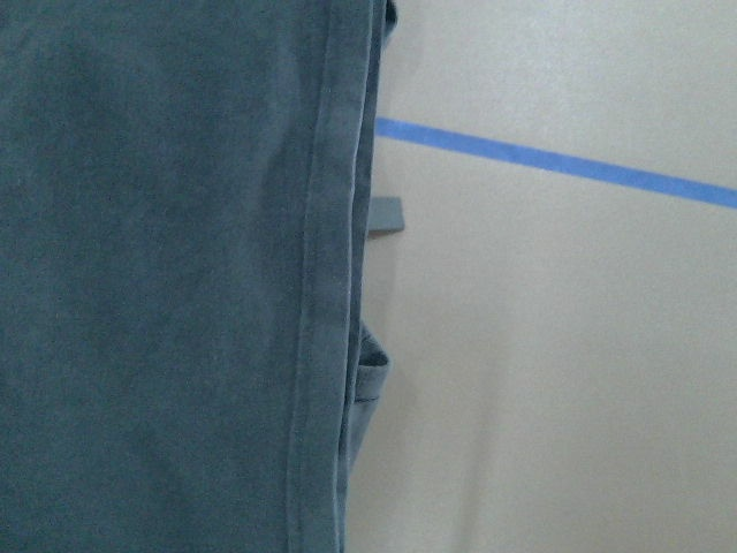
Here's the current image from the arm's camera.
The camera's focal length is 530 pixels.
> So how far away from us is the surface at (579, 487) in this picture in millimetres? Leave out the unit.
248
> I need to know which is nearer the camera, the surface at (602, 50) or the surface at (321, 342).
surface at (321, 342)
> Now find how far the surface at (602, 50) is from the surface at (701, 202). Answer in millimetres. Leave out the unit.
95
